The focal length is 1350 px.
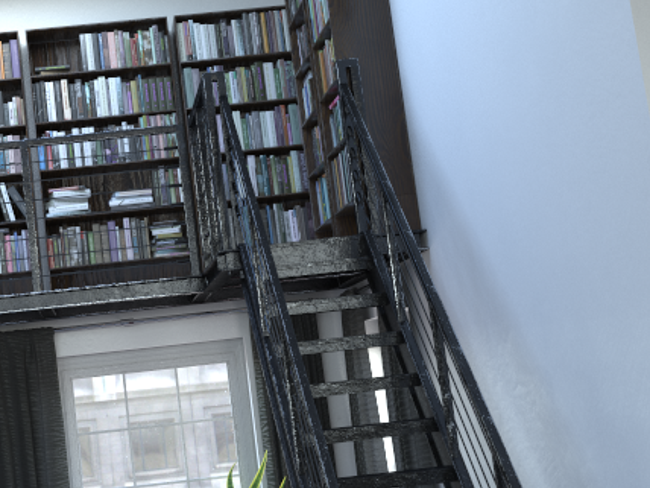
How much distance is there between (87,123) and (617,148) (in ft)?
15.1

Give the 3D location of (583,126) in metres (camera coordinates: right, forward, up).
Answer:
(0.78, 4.22, 0.36)

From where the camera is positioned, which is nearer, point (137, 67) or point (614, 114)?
point (614, 114)

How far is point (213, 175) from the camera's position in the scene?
622cm

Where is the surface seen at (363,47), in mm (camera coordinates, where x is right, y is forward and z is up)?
(179, 6369, 922)

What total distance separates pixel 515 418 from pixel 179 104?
371 centimetres

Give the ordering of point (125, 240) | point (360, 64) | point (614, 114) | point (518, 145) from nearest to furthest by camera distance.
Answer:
point (614, 114) < point (518, 145) < point (360, 64) < point (125, 240)

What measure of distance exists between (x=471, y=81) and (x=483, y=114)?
17cm

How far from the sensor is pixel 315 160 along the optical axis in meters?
7.47

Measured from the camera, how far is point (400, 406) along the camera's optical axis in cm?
660

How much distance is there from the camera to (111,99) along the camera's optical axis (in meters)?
7.91

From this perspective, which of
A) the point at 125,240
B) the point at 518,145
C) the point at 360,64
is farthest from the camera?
the point at 125,240

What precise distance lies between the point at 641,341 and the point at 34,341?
464 centimetres

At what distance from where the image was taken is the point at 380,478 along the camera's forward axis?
501cm

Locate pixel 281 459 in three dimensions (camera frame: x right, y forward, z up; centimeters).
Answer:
(-26, 794, -125)

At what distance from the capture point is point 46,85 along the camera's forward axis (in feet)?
25.8

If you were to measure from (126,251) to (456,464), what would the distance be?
3.31 m

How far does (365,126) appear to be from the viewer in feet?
19.6

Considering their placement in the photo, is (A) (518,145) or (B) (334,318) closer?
(A) (518,145)

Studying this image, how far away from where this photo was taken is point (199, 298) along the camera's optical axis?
25.6 feet

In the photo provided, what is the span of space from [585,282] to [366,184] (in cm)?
181

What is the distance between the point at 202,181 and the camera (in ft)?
23.6

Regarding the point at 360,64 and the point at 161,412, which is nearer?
the point at 360,64
